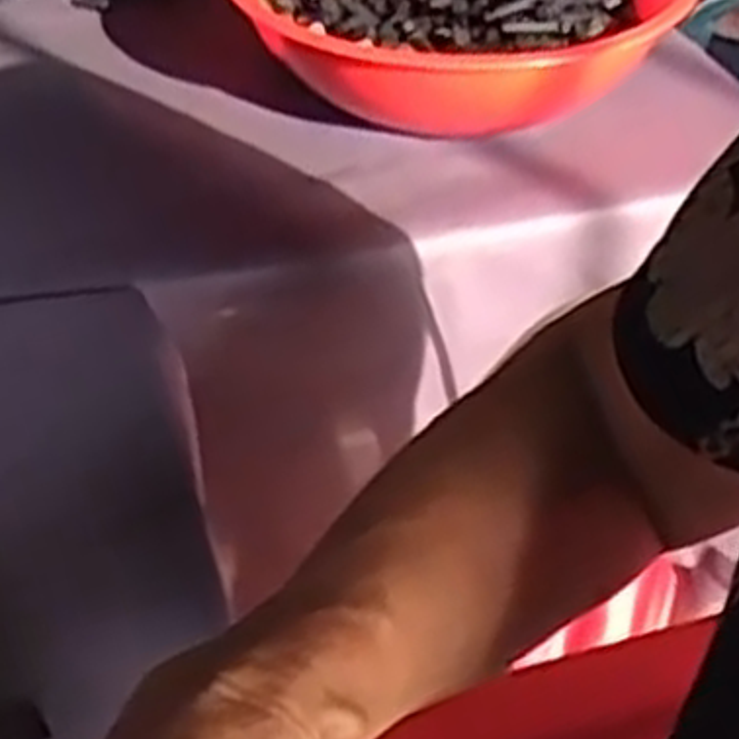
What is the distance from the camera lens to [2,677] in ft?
1.440

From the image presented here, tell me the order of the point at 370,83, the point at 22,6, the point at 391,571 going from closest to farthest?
1. the point at 391,571
2. the point at 370,83
3. the point at 22,6

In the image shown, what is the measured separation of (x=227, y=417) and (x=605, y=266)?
20.6 centimetres

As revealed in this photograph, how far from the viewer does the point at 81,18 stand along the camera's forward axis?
869 mm

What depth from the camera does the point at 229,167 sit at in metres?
0.733

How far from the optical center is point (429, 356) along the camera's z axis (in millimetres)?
708

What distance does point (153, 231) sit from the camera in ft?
2.233

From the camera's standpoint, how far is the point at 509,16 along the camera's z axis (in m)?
0.722

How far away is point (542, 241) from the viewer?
698 mm

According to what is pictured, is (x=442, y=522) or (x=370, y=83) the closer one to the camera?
(x=442, y=522)

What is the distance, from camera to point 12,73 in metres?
0.813

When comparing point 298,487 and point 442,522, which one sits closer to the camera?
point 442,522

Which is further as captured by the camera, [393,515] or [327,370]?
[327,370]

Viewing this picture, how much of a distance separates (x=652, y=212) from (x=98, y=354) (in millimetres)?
291

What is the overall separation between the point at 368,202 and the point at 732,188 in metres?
0.357

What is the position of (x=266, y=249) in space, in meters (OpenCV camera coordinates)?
(-0.050, -0.058, 0.674)

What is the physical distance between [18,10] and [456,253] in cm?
37.3

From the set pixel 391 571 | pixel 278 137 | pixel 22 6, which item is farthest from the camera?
pixel 22 6

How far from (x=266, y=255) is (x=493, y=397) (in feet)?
0.909

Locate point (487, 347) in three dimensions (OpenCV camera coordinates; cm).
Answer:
(6.0, -1.2, 71.4)

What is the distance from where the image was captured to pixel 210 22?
87.4 cm

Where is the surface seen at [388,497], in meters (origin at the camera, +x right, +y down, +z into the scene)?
(0.005, 0.034, 0.377)

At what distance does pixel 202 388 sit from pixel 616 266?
0.725 feet
